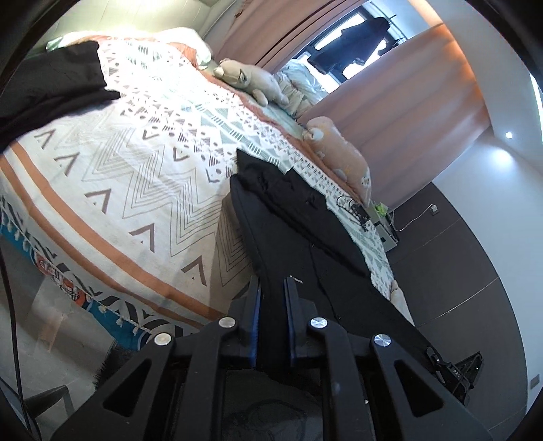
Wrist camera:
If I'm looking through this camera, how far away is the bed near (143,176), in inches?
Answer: around 10.9 inches
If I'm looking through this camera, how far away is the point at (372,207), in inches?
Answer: around 72.8 inches
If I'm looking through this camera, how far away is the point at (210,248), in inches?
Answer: around 11.9 inches
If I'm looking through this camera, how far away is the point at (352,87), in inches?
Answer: around 51.5 inches
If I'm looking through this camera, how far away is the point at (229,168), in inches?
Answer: around 18.5 inches
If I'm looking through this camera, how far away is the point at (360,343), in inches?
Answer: around 2.7 inches
